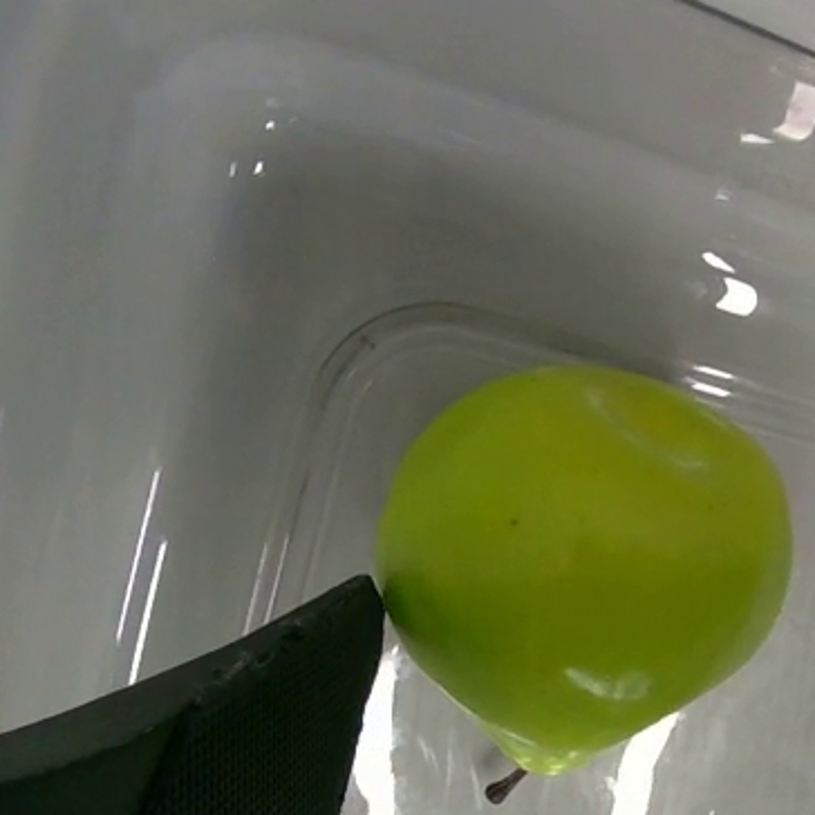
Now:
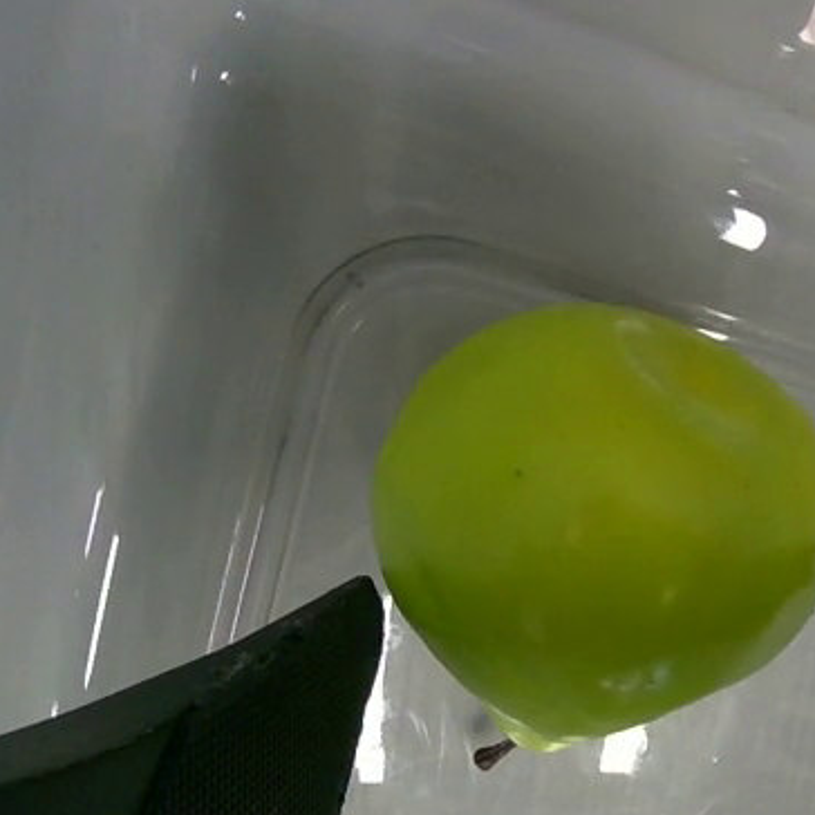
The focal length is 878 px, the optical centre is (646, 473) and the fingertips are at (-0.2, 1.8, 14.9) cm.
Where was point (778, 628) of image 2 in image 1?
[745, 636]
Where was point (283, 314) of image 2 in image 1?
[303, 373]
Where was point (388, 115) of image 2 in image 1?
[398, 201]
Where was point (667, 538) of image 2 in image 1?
[644, 560]
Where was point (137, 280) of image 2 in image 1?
[177, 347]
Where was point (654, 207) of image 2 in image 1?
[646, 277]
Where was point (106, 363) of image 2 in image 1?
[148, 420]
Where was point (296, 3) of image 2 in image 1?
[320, 108]
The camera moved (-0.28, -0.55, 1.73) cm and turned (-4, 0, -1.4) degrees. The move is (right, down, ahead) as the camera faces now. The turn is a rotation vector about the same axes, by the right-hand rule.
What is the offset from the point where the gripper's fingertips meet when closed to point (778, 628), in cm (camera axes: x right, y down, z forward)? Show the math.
Match in image 1: (745, 636)
Lens distortion: small
With the camera's turn undone = (745, 636) rotated by (4, 0, 1.4) degrees = (741, 576)
Disparity in y = 576 - 628 = -52 px
Pixels from centre = 576 - 473 = 103 px
Depth = (focal length × move down - pixels from centre × move ahead) / disparity = (878 × (-0.55) - 103 × 1.73) / (-52) = (-482.9 - 178.19) / (-52) = -661.09 / (-52) = 12.7 cm
Right of the camera = (x - centre x) × depth / focal length = (778 - 646) × 12.7 / 878 = 1.9 cm
Down from the camera = (y - centre y) × depth / focal length = (628 - 473) × 12.7 / 878 = 2.2 cm
From the fingertips = (right, down, depth) - fingertips = (1.9, 2.2, 12.7) - (-0.2, 1.8, 14.9) = (2.1, 0.4, -2.2) cm
Between the fingers? maybe
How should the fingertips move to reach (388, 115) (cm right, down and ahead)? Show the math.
Match in image 1: (398, 201)
Lens distortion: small, but the point shifts too little to triangulate reliably
Depth ≈ 15.0 cm
Right of the camera = (x - centre x) × depth / focal length = (388 - 646) × 15.0 / 878 = -4.4 cm
Down from the camera = (y - centre y) × depth / focal length = (115 - 473) × 15.0 / 878 = -6.1 cm
From the fingertips = (right, down, depth) - fingertips = (-4.4, -6.1, 15.0) - (-0.2, 1.8, 14.9) = (-4.2, -7.9, 0.1) cm
Between the fingers? no
